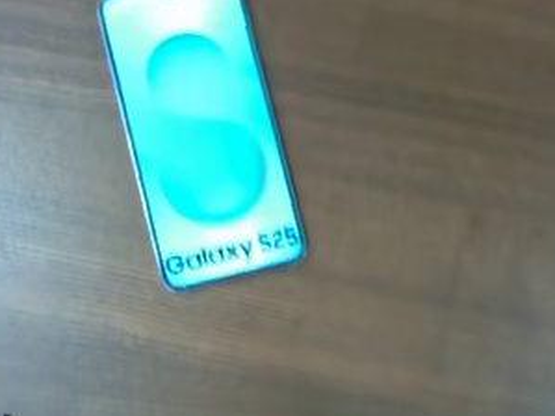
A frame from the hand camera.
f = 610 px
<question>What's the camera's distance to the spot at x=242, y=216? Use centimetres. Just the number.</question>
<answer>29.0</answer>
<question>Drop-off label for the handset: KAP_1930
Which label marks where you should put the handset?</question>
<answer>The handset should go to the place labelled KAP_1930.</answer>
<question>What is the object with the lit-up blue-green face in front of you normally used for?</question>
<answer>It looks like a smartphone, which is normally used for calls, messages and apps.</answer>
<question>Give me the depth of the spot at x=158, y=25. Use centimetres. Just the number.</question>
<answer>29.8</answer>
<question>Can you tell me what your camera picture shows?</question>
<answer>A phone with a bright turquoise screen reading "Galaxy S25" lies on a brown wood-grain surface, partly cut off at the top of the view.</answer>
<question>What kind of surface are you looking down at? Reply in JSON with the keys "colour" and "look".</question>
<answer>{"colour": "brown", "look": "wood grain"}</answer>
